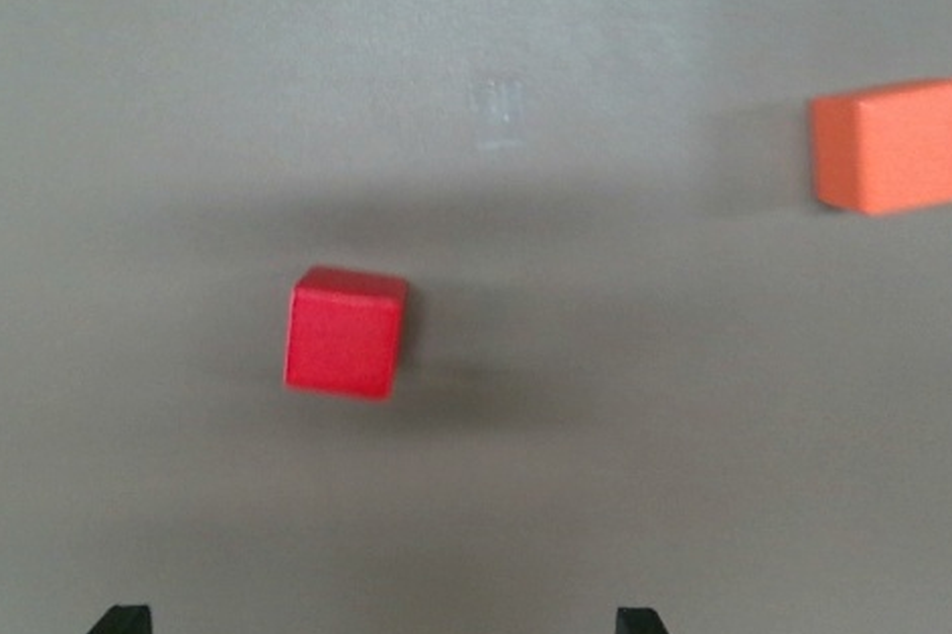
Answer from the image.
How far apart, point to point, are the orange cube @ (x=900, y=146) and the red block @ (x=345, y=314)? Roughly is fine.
~25 cm

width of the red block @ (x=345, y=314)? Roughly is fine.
~5 cm

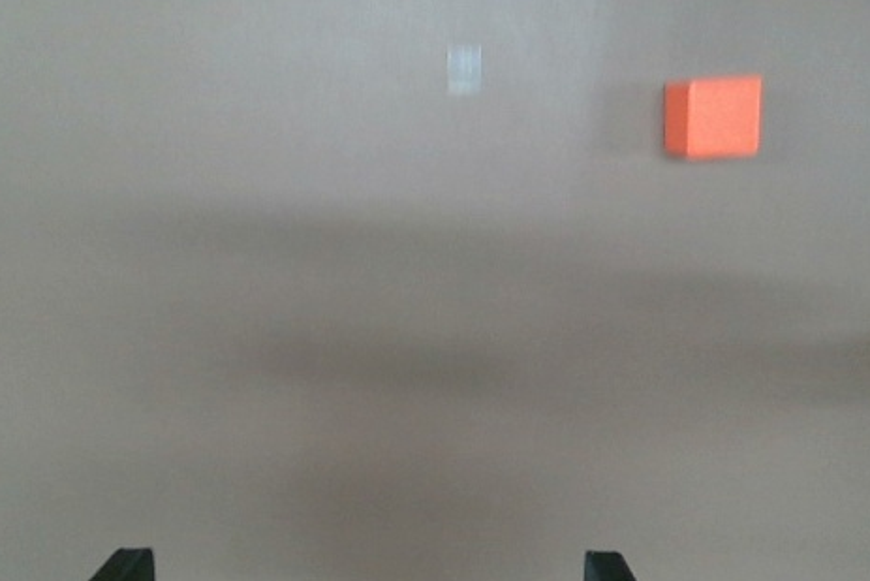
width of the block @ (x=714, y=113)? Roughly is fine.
~6 cm

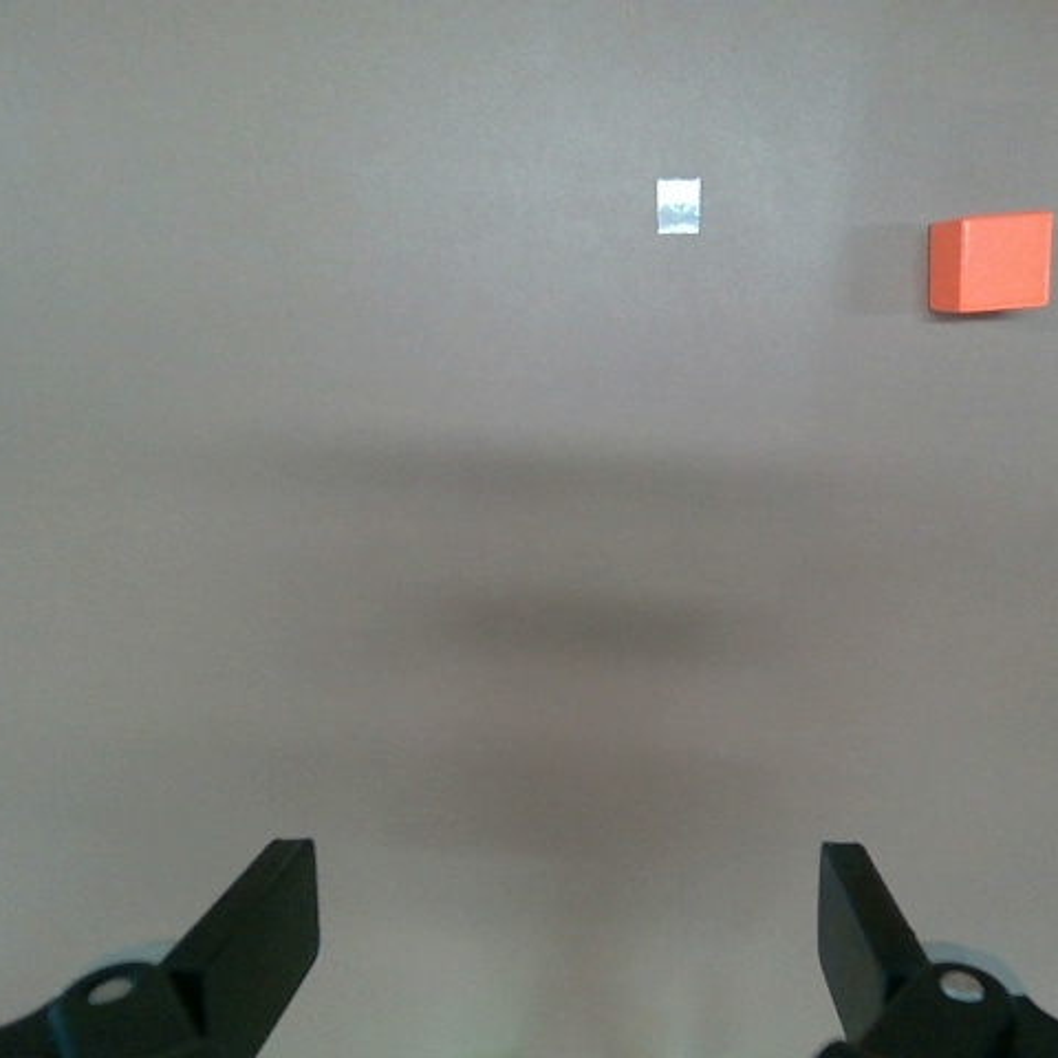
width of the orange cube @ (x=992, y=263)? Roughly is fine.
~6 cm

